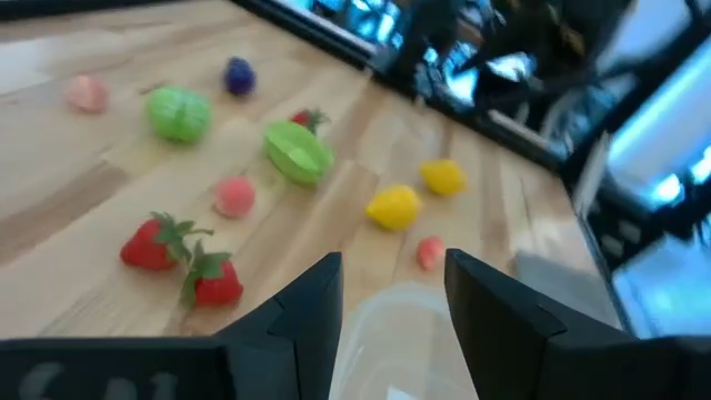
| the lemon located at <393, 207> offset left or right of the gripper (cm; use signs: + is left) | -2.1 |
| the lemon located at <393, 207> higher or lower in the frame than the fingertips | higher |
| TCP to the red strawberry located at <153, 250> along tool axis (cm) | 9.8 |
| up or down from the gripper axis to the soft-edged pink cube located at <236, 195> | down |
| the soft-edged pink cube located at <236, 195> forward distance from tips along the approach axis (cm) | 16.9 |
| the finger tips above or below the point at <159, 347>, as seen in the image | above |
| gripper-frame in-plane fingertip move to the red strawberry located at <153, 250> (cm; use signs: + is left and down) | (+13.6, +4.6) |
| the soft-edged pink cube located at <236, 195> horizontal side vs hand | left |
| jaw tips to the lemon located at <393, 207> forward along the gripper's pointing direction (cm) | 22.1 |
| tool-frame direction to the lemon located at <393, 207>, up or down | down |
